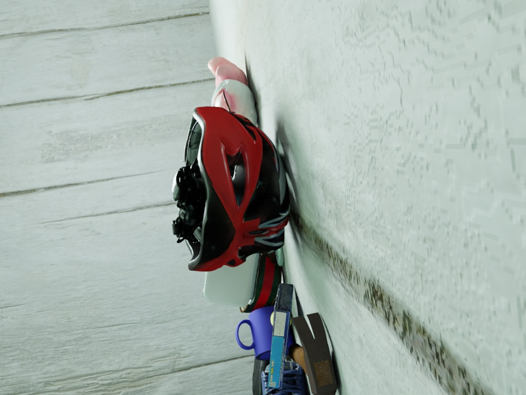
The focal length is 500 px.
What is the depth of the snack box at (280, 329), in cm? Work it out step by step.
Edge pixels: (285, 283), (273, 388)
True size ~ 17.1 cm
Size in pixels = sqrt((285 - 273)**2 + (388 - 283)**2) = 106 px
Depth = focal length * true size / size in pixels = 500 * 17.1 / 106 = 80.7 cm
